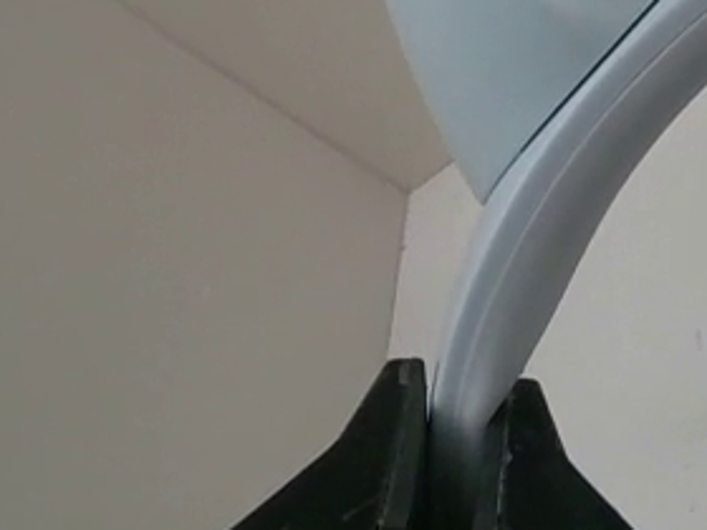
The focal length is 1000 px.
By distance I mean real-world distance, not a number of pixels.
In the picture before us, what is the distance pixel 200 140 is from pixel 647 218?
363 millimetres

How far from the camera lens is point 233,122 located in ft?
2.761

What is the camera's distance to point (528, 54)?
0.104 metres

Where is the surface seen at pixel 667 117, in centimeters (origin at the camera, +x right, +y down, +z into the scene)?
(3.4, -1.6, 10.3)

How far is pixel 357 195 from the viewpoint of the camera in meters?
0.896

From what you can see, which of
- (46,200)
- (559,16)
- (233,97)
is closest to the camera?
(559,16)

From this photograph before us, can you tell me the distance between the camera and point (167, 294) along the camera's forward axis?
72.2 centimetres

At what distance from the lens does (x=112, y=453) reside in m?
0.639

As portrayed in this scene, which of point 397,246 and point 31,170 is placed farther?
point 397,246

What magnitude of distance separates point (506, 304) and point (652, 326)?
49.5 centimetres

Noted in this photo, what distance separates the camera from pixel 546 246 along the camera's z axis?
11.0cm

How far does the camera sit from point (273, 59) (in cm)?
84.1

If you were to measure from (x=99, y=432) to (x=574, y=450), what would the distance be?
11.53 inches

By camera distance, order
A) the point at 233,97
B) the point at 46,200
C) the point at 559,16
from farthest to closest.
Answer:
the point at 233,97 → the point at 46,200 → the point at 559,16

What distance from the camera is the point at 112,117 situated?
2.511 feet

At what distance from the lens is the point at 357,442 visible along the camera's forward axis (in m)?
0.109

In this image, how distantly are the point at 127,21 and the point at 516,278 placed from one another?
0.760 m

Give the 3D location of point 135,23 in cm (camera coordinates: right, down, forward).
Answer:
(-17.0, -19.1, 82.4)

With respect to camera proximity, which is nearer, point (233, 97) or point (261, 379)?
point (261, 379)

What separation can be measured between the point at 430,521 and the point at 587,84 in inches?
1.92

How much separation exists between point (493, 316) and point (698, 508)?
421 mm

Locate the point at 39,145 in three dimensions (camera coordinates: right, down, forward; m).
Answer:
(-0.211, -0.082, 0.716)
